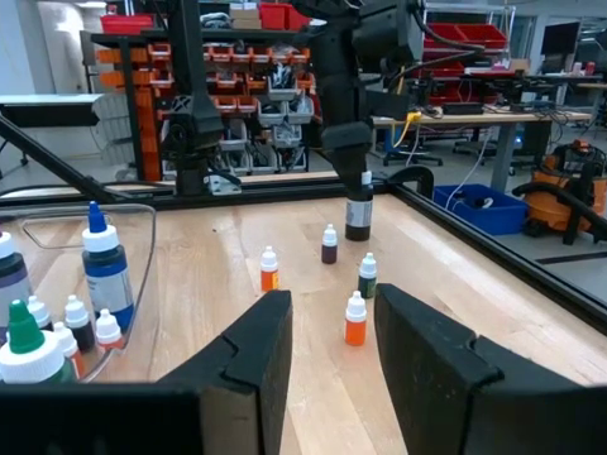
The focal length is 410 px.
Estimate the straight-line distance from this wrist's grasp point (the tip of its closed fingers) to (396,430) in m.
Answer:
0.206

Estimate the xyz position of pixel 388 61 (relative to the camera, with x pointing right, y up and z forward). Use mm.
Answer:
(99, 194, 479)

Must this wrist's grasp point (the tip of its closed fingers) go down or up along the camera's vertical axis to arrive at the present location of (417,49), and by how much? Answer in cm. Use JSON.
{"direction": "up", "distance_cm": 22.6}

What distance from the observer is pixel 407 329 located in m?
0.082

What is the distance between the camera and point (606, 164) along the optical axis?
2.218m

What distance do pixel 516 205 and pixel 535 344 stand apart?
241.0cm

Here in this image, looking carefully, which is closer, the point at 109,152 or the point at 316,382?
the point at 316,382

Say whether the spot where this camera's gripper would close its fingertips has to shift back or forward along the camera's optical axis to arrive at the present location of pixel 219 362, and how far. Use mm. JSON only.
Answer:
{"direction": "back", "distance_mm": 46}

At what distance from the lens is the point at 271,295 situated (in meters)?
0.095

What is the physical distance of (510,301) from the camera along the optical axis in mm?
431

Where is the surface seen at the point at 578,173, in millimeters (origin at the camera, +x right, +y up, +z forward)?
(1506, 294, 2261)

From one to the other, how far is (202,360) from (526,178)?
3.624m

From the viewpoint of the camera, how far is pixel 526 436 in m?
0.049

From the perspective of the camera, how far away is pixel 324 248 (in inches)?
20.01

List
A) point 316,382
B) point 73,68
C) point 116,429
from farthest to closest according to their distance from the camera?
point 73,68 → point 316,382 → point 116,429

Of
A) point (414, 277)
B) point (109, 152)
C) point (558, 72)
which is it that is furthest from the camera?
point (558, 72)

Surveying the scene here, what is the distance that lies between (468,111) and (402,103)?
2.071 m

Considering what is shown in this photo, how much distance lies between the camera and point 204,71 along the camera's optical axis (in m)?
0.633

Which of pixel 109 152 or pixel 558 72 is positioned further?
pixel 558 72

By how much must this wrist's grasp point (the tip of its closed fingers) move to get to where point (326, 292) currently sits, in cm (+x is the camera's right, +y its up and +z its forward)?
(1.7, -5.1, 33.0)

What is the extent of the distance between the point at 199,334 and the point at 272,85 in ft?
6.008

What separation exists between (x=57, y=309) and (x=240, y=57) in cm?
177.0

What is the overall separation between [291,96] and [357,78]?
1.621m

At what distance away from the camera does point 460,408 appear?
63 millimetres

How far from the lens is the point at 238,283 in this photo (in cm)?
45.5

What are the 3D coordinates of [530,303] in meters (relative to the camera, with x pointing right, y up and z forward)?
(0.235, -0.079, 0.427)

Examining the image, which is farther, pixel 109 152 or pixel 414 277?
pixel 109 152
